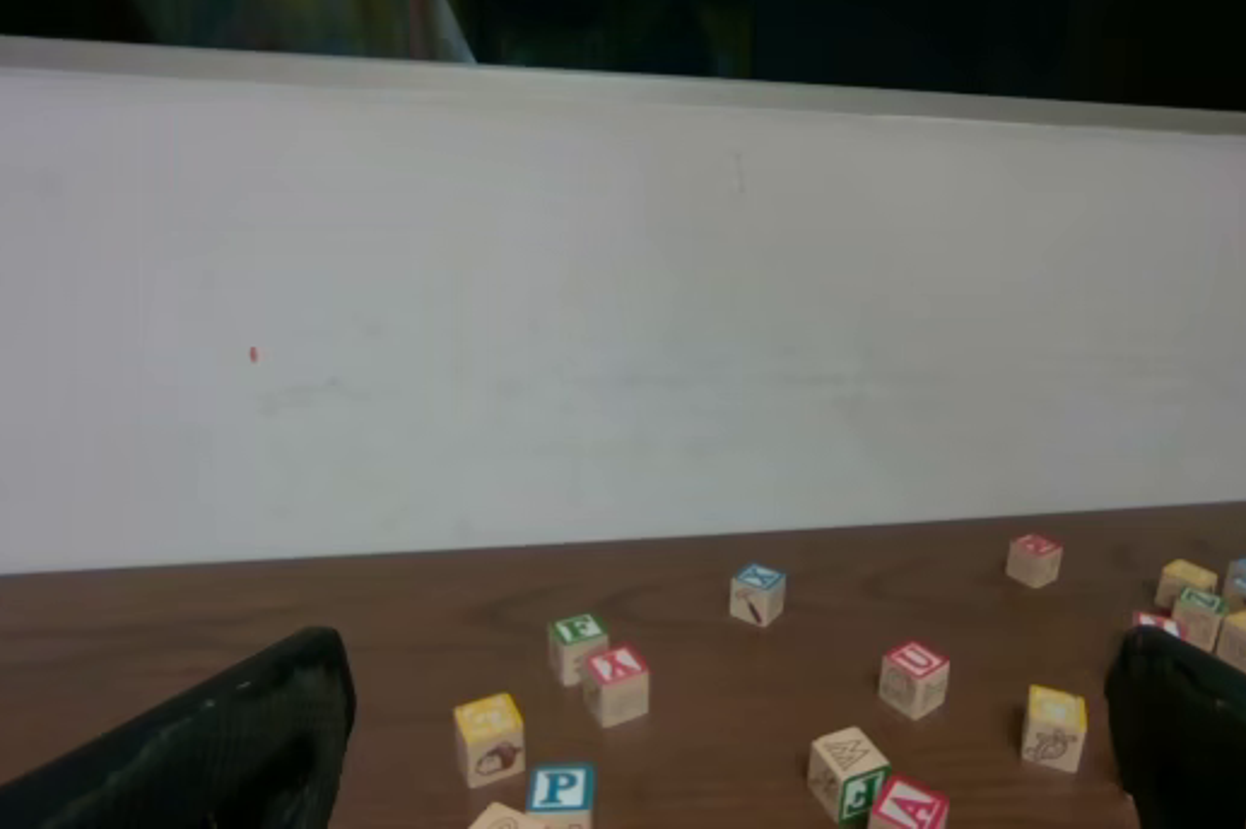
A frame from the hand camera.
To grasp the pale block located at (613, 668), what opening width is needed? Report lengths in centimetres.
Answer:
3.8 centimetres
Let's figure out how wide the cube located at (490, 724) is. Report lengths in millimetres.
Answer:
31 millimetres
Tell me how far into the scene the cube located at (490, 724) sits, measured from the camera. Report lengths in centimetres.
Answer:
41.1 centimetres
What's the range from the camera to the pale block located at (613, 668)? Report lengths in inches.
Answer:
18.1 inches
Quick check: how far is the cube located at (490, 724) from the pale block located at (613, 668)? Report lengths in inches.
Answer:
3.0 inches
